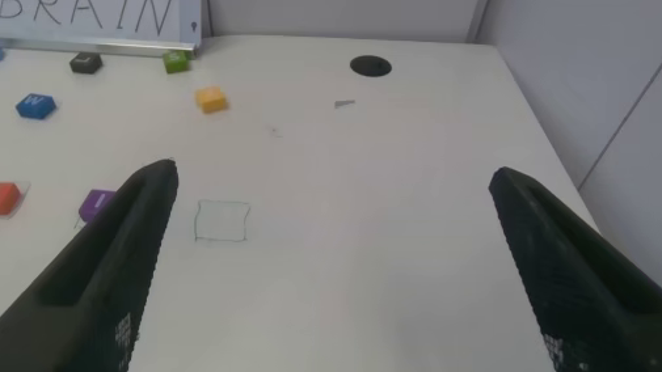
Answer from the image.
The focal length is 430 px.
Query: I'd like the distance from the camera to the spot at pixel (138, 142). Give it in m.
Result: 0.467
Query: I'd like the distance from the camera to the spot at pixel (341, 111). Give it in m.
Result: 0.534
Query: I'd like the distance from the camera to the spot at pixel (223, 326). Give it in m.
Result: 0.323
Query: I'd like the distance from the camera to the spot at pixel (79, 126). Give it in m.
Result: 0.480
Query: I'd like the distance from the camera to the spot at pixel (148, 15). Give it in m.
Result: 0.587
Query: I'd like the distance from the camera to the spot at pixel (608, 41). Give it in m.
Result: 0.456
